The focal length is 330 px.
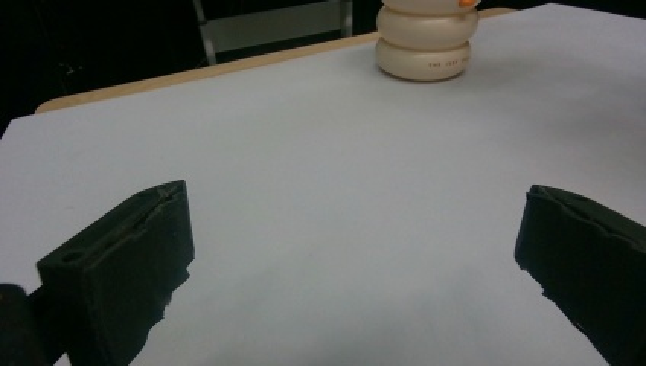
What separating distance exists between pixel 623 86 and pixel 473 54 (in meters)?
0.15

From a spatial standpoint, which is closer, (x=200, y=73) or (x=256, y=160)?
(x=256, y=160)

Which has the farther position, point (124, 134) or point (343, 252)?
point (124, 134)

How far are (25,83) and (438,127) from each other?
1.22 meters

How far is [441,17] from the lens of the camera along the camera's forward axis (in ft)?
0.99

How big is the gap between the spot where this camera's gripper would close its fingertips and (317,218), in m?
0.09

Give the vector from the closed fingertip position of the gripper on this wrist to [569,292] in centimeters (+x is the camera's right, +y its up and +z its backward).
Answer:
(4.6, -1.8, 3.8)

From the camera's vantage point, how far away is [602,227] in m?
0.07

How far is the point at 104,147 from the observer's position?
0.28 m

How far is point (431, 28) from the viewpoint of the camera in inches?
12.02

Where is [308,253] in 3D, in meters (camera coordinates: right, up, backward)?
(-0.007, -0.039, -0.182)

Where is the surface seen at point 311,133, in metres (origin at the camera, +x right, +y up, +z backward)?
(-0.008, 0.041, -0.279)

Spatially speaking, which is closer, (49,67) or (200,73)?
(200,73)

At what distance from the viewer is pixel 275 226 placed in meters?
0.20

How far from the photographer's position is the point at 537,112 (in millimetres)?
290

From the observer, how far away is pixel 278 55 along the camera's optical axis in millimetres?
489

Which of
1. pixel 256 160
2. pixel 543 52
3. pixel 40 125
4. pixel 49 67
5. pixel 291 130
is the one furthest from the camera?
pixel 49 67

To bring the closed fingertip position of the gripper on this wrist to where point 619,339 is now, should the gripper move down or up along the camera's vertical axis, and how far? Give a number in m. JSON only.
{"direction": "down", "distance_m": 0.024}

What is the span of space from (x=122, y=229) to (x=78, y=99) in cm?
43.2

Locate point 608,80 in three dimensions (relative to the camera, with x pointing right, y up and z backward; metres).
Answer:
(0.291, 0.104, -0.331)

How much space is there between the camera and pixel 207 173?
0.24 metres

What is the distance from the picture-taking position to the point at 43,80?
3.282 ft

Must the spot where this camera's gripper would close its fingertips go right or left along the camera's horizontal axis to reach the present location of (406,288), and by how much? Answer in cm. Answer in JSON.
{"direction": "right", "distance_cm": 3.1}

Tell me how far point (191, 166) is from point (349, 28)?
1.73 metres

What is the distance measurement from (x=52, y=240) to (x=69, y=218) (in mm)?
18

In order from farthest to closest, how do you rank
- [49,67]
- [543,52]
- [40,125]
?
1. [49,67]
2. [543,52]
3. [40,125]

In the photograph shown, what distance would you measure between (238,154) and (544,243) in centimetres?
21.8
